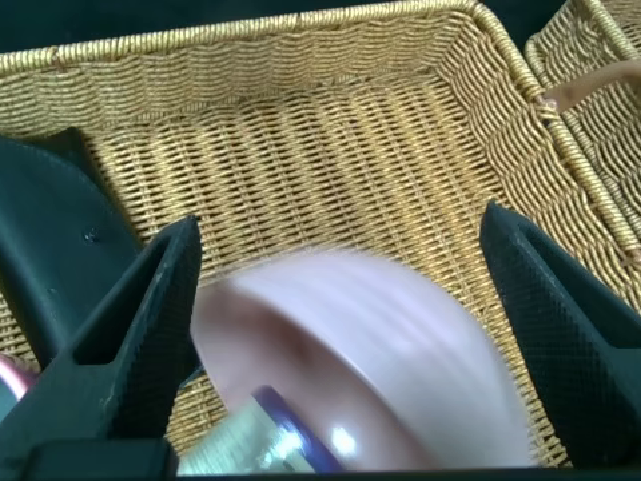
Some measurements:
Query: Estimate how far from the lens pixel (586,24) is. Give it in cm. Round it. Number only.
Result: 32
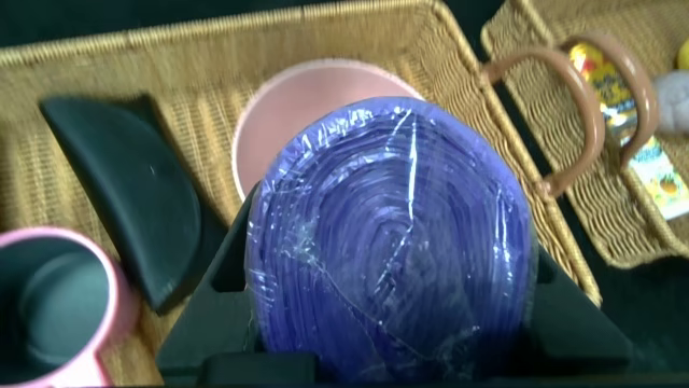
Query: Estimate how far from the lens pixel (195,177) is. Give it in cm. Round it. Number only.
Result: 29
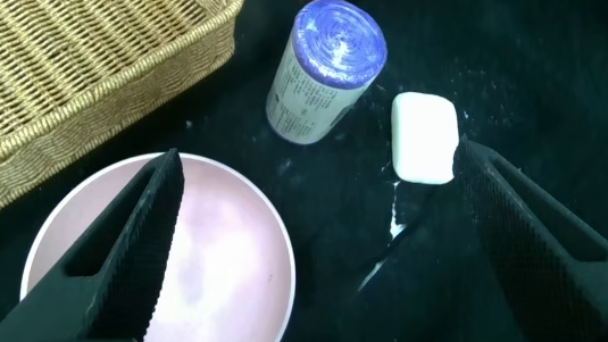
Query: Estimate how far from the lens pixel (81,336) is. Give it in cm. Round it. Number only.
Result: 6
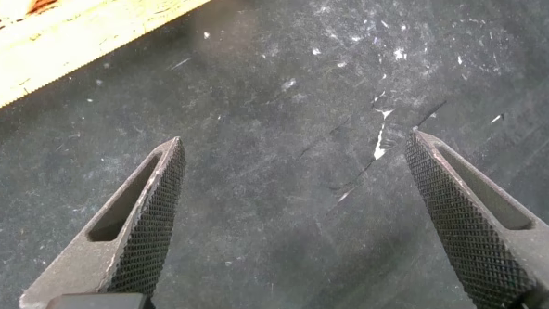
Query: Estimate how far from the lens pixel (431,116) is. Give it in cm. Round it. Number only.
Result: 32
